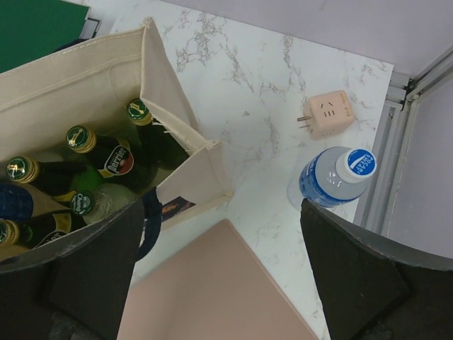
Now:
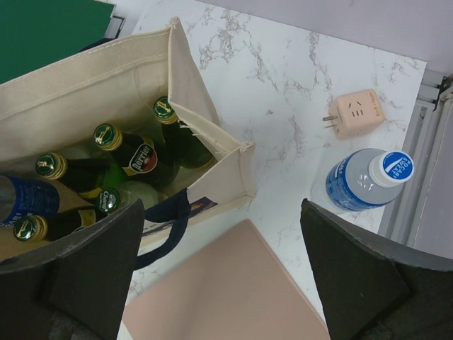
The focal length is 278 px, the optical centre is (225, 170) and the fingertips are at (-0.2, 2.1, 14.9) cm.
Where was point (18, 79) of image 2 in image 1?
out of view
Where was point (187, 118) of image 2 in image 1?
[160, 115]
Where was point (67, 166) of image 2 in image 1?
[39, 170]
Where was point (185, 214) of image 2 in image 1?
[156, 214]
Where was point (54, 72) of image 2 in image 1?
[28, 73]
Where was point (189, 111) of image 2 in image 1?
[160, 108]
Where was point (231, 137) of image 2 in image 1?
[198, 135]
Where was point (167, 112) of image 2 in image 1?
[140, 113]
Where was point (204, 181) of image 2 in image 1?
[174, 180]
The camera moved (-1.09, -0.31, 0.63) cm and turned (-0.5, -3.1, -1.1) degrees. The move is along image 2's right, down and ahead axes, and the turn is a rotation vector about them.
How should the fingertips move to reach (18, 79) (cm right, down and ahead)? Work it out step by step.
In image 1: out of view, so can't triangulate
Estimated depth ≈ 24.0 cm
Right of the camera ≈ -18.1 cm
Down from the camera ≈ -8.0 cm
From the fingertips = (right, down, depth) - fingertips = (-18.1, -8.0, 24.0) - (-0.2, 2.1, 14.9) = (-17.9, -10.1, 9.1) cm
Would closing now pinch that exact spot? no
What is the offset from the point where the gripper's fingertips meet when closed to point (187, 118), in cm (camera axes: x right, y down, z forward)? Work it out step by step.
In image 1: (160, 115)
Lens distortion: small, but the parallax is too slight for a reliable depth
Estimated depth ≈ 22.4 cm
Right of the camera = (x - centre x) * depth / focal length = (187 - 225) * 22.4 / 278 = -3.1 cm
Down from the camera = (y - centre y) * depth / focal length = (118 - 170) * 22.4 / 278 = -4.2 cm
From the fingertips = (right, down, depth) - fingertips = (-3.1, -4.2, 22.4) - (-0.2, 2.1, 14.9) = (-2.9, -6.3, 7.5) cm
Would closing now pinch that exact spot? no
